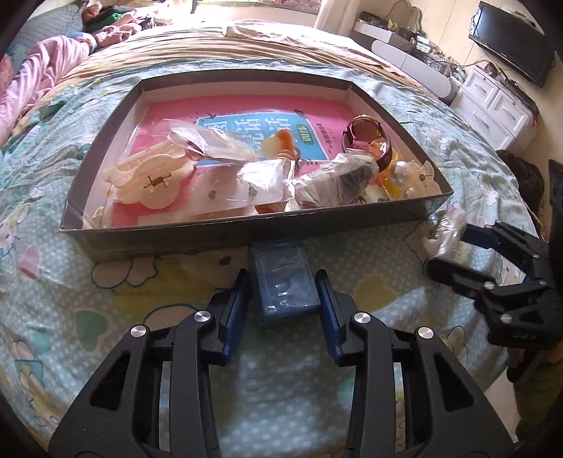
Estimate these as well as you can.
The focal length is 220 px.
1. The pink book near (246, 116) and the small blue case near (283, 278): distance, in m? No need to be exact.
0.18 meters
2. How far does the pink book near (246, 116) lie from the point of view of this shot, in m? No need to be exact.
0.21 meters
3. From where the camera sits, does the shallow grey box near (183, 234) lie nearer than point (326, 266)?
yep
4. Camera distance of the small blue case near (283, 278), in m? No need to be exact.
0.10 meters
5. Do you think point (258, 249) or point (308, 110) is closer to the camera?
point (258, 249)
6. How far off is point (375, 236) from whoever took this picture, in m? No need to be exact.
0.16 meters
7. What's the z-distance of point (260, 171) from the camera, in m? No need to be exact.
0.13 meters
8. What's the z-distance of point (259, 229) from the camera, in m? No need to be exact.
0.11 meters
